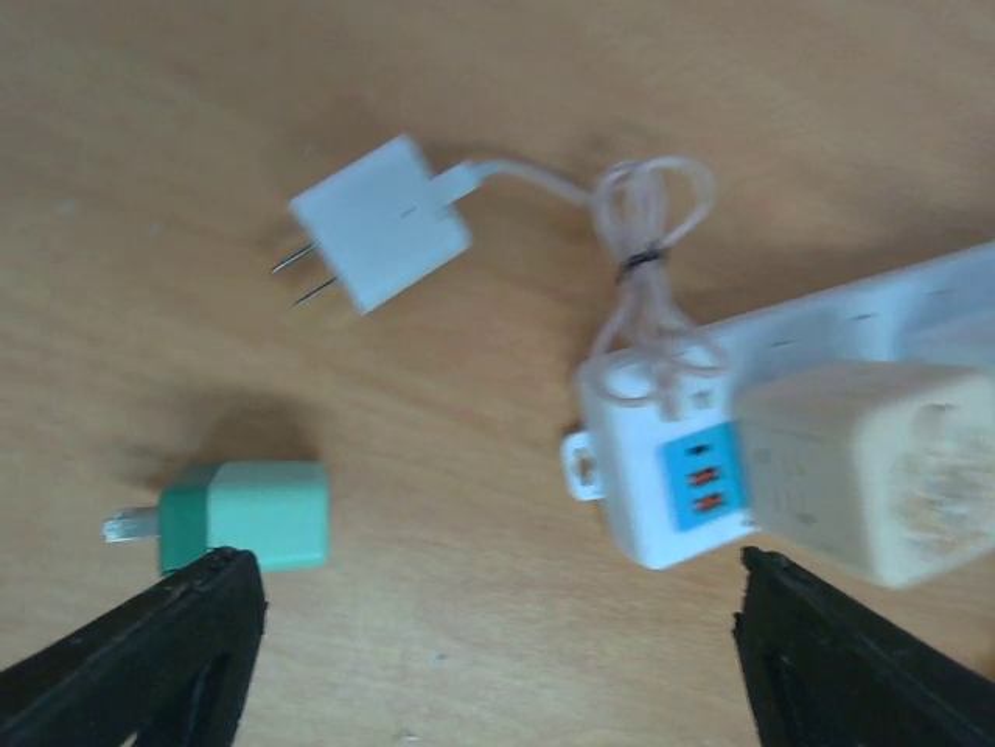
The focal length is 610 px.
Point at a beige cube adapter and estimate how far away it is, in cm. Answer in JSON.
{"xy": [868, 459], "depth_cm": 16.8}
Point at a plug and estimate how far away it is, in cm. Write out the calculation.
Location: (260, 506)
Edges: (107, 520), (326, 514)
Size in pixels = √((326 − 107)² + (520 − 514)²) = 219 px
Actual size ≈ 6.6 cm
Depth = focal length × actual size ÷ size in pixels = 610 × 6.6 ÷ 219 = 18.4 cm
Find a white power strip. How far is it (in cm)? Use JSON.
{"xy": [669, 486], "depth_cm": 21.7}
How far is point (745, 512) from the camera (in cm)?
22.6
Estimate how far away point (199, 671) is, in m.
0.079
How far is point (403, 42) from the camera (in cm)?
21.7
